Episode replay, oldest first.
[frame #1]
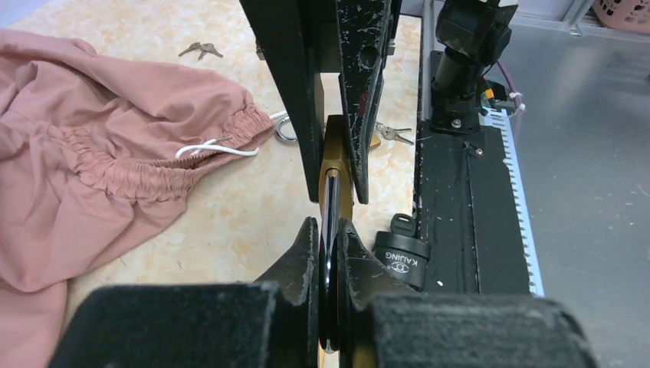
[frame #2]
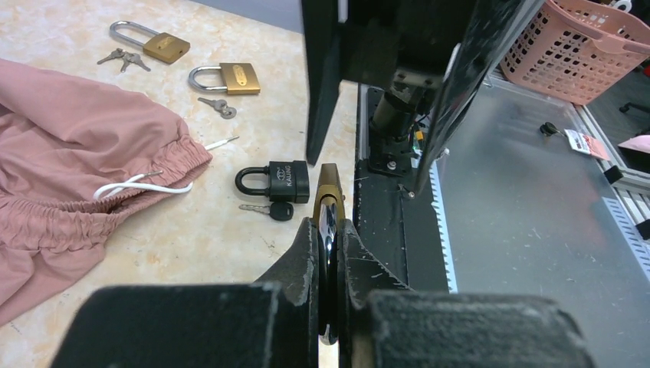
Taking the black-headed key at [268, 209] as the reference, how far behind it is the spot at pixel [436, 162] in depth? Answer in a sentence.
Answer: The spot at pixel [436, 162] is more remote from the camera than the black-headed key at [268, 209] by 5in.
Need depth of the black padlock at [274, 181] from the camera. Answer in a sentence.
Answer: Seen from the camera, the black padlock at [274, 181] lies at a depth of 16in.
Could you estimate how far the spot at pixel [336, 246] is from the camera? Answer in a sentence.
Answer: In camera coordinates, the spot at pixel [336, 246] has a depth of 4in.
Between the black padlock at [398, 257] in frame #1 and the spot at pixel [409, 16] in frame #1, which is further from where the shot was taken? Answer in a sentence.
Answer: Seen from the camera, of the spot at pixel [409, 16] in frame #1 and the black padlock at [398, 257] in frame #1 the further one is the spot at pixel [409, 16] in frame #1.
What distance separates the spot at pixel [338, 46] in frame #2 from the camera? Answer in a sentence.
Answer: Seen from the camera, the spot at pixel [338, 46] in frame #2 lies at a depth of 8in.
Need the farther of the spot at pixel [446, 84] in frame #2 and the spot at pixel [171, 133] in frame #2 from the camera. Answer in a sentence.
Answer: Of the spot at pixel [446, 84] in frame #2 and the spot at pixel [171, 133] in frame #2, the more remote from the camera is the spot at pixel [171, 133] in frame #2.
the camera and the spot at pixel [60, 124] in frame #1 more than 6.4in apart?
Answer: yes
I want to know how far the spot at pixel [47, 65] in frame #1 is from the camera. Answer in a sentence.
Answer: The z-distance from the camera to the spot at pixel [47, 65] in frame #1 is 16in.
